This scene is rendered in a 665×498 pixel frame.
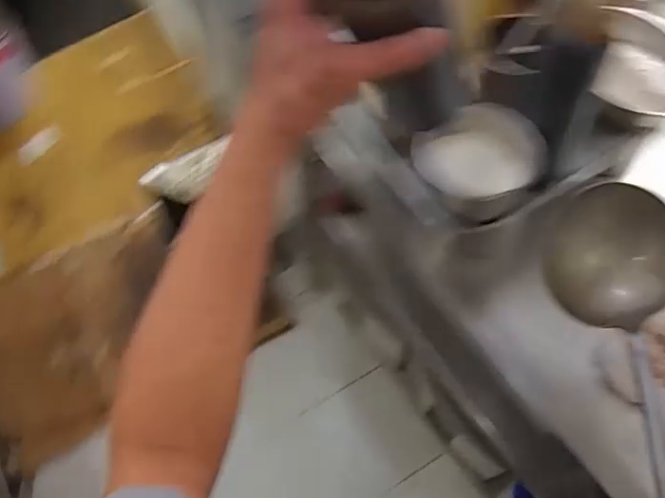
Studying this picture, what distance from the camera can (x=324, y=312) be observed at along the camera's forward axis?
1537 mm

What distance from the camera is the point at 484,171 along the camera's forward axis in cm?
63.9

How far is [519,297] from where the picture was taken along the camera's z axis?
2.409 feet

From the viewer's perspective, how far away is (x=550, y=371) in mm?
665

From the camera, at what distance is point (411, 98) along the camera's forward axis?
0.43 metres

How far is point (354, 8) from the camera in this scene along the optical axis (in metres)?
0.27

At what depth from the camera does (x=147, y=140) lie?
6.107ft

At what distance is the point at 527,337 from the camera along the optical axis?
0.69m

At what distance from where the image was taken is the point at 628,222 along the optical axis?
17.90 inches
